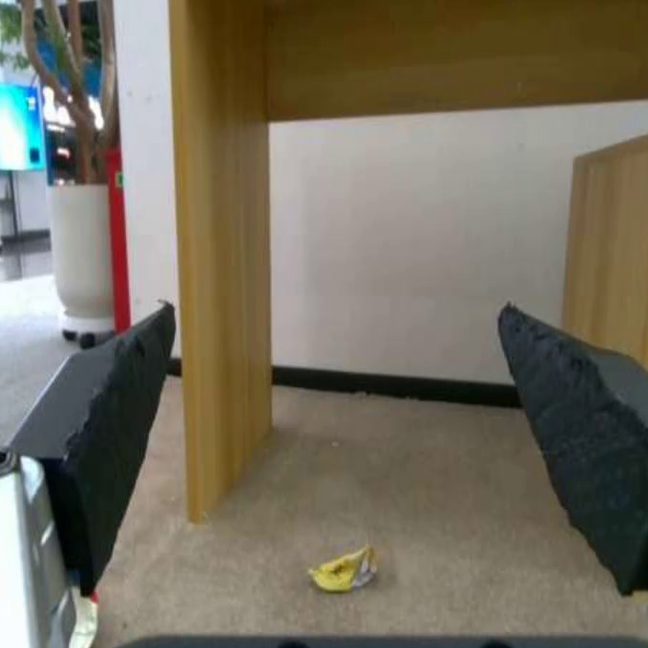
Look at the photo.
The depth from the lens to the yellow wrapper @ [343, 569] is 73.2 centimeters.
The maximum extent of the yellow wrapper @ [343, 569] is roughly 10.2 centimeters.
